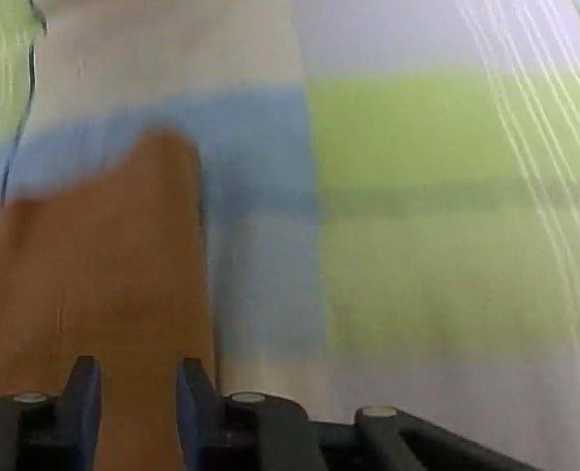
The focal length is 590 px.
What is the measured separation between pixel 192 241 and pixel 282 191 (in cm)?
5.3

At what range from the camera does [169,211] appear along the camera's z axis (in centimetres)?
24.6

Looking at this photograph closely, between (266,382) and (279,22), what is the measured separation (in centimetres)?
20.5

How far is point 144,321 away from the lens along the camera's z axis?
0.726ft

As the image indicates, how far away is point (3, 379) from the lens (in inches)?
8.78

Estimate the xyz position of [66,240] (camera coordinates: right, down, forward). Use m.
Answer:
(-0.097, 0.002, 0.254)

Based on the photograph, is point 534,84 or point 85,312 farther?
point 534,84

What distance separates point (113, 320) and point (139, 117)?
0.417ft

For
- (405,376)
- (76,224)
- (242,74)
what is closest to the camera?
(405,376)

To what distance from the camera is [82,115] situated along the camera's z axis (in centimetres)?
31.7

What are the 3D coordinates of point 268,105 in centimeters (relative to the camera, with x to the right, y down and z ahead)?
(-0.9, -6.4, 29.6)

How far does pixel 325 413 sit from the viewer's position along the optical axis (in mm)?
211

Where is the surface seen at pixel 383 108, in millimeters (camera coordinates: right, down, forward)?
(46, -59, 285)

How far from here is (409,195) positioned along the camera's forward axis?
257 millimetres

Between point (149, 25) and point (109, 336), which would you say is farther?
point (149, 25)

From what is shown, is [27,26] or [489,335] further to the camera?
[27,26]

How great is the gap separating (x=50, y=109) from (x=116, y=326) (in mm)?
166

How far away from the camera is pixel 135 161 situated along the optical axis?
0.276 metres

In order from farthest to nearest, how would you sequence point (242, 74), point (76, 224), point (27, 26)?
point (27, 26) > point (242, 74) > point (76, 224)

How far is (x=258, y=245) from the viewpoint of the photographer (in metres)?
0.253

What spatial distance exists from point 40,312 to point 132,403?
0.057m

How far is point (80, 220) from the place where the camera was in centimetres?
25.9

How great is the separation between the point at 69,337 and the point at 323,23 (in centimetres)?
21.4
